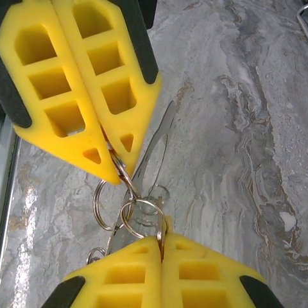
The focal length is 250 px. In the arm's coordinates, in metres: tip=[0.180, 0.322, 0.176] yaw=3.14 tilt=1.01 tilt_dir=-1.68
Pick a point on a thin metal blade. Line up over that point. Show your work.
Thin metal blade: at (161, 131)
Going straight down, the gripper lands at: (134, 286)
Offset right in the image ≈ 0.027 m
Offset up in the image ≈ 0.169 m
Image right, in the arm's axes = (cos(yaw), sin(yaw)) = (cos(3.14), sin(3.14)) = (-1.000, 0.002)
Image up, in the arm's axes = (-sin(yaw), cos(yaw)) = (-0.002, -1.000)
Move = offset right × image right + offset up × image up = 0.027 × (-1.000, 0.002) + 0.169 × (-0.002, -1.000) = (-0.027, -0.169) m
New position = tip + move = (0.180, 0.322) + (-0.027, -0.169) = (0.153, 0.153) m
Length of the move = √((-0.027)² + (-0.169)²) = 0.171 m
Lined up already (within 0.02 m)? 0.171 ≥ 0.02, so no
